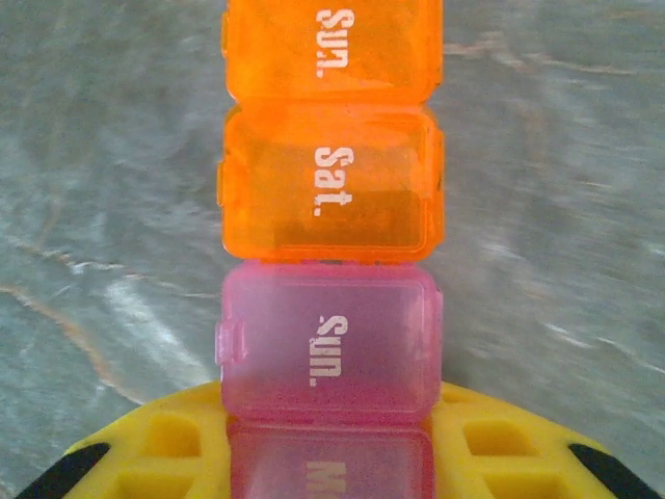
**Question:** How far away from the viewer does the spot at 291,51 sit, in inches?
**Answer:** I'd say 2.9 inches.

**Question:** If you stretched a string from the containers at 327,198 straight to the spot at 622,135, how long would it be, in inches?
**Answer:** Looks like 3.3 inches.

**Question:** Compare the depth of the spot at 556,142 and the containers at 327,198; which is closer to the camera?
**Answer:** The containers at 327,198, it seems.

